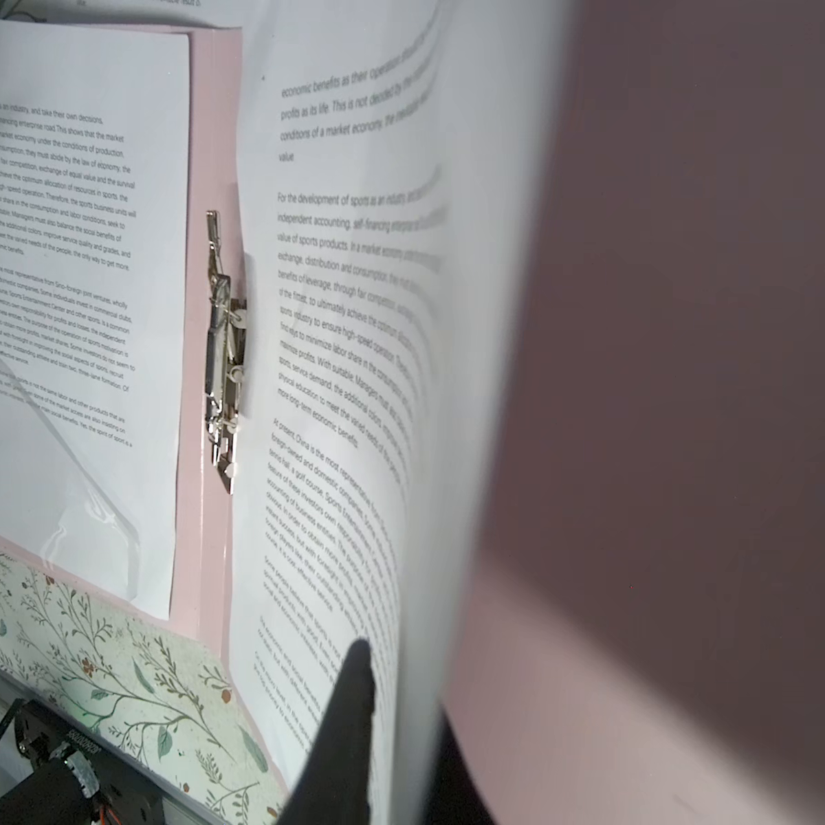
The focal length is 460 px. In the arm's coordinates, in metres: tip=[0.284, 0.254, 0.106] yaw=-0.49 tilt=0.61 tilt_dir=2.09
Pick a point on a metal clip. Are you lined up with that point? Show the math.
Metal clip: at (227, 333)
Spot straight below the gripper: (506, 508)
Gap right in the picture ≈ -0.136 m
Gap up in the picture ≈ 0.060 m
Picture right, in the arm's axes = (cos(yaw), sin(yaw)) = (cos(-0.49), sin(-0.49)) = (0.882, -0.471)
Picture up, in the arm's axes = (-sin(yaw), cos(yaw)) = (0.471, 0.882)
Move = gap right · picture right + gap up · picture up = -0.136 · (0.882, -0.471) + 0.060 · (0.471, 0.882) = (-0.092, 0.117) m
Goal = tip + move = (0.284, 0.254) + (-0.092, 0.117) = (0.192, 0.371) m
Length of the move = √((-0.092)² + 0.117²) = 0.149 m
Lined up (within 0.02 m)? 0.149 ≥ 0.02, so no
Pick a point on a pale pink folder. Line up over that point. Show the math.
Pale pink folder: at (199, 588)
Spot straight below the gripper: (506, 508)
Gap right in the picture ≈ -0.182 m
Gap up in the picture ≈ -0.084 m
Picture right, in the arm's axes = (cos(yaw), sin(yaw)) = (cos(-0.49), sin(-0.49)) = (0.882, -0.471)
Picture up, in the arm's axes = (-sin(yaw), cos(yaw)) = (0.471, 0.882)
Move = gap right · picture right + gap up · picture up = -0.182 · (0.882, -0.471) + (-0.084) · (0.471, 0.882) = (-0.200, 0.012) m
Goal = tip + move = (0.284, 0.254) + (-0.200, 0.012) = (0.084, 0.266) m
Length of the move = √((-0.200)² + 0.012²) = 0.200 m
Lined up already (within 0.02 m)? 0.200 ≥ 0.02, so no
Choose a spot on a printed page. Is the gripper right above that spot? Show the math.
Printed page: at (39, 115)
Spot straight below the gripper: (506, 508)
Gap right in the picture ≈ -0.282 m
Gap up in the picture ≈ 0.178 m
Picture right, in the arm's axes = (cos(yaw), sin(yaw)) = (cos(-0.49), sin(-0.49)) = (0.882, -0.471)
Picture up, in the arm's axes = (-sin(yaw), cos(yaw)) = (0.471, 0.882)
Move = gap right · picture right + gap up · picture up = -0.282 · (0.882, -0.471) + 0.178 · (0.471, 0.882) = (-0.165, 0.290) m
Goal = tip + move = (0.284, 0.254) + (-0.165, 0.290) = (0.119, 0.544) m
Length of the move = √((-0.165)² + 0.290²) = 0.334 m
Lined up (within 0.02 m)? 0.334 ≥ 0.02, so no
